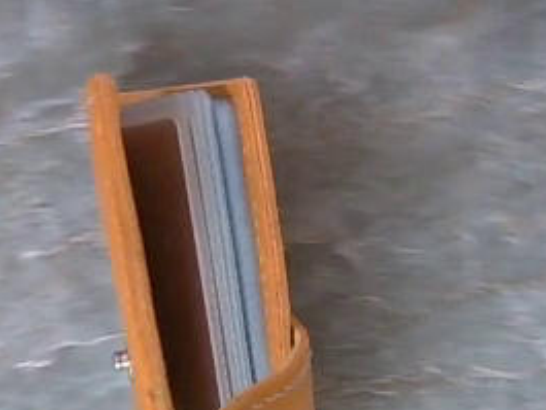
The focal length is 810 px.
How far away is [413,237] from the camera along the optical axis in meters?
0.18

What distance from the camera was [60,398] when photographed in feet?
0.72

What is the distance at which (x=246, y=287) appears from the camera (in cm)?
13.3

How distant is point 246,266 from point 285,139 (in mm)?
60

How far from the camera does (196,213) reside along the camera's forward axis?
0.434 ft

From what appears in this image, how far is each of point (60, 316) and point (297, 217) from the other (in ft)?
0.24

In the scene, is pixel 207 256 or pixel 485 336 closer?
pixel 207 256

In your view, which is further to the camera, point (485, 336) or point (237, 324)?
point (485, 336)

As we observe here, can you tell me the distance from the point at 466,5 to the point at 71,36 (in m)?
0.10

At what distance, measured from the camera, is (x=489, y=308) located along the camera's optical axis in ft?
0.59

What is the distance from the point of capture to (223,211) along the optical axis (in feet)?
0.43

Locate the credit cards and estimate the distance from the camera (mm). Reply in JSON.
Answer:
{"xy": [221, 227], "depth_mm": 132}

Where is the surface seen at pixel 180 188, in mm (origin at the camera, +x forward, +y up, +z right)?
(132, 3, -15)

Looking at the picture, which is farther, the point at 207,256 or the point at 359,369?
the point at 359,369

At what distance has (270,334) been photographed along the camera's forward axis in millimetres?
133

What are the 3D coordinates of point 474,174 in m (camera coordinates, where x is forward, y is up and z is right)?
(0.175, 0.007, 0.043)

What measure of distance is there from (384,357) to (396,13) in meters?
0.08

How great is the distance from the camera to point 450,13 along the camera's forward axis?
17.1cm
